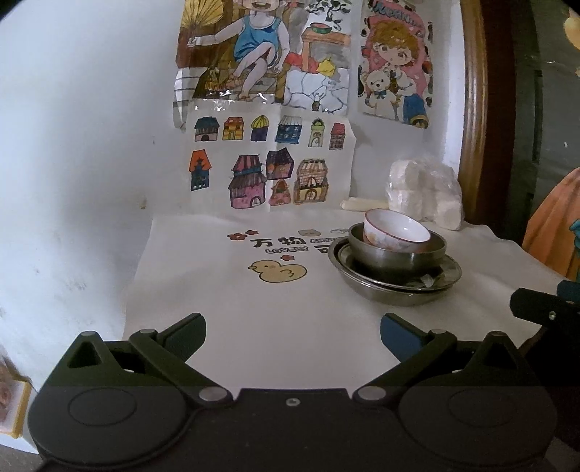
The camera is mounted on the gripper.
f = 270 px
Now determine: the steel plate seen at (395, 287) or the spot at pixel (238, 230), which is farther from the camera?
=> spot at pixel (238, 230)
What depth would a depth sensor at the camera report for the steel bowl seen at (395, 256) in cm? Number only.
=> 27.4
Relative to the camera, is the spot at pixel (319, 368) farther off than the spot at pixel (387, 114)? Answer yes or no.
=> No.
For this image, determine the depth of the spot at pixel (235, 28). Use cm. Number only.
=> 39.1
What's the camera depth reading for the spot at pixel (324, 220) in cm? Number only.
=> 54.5
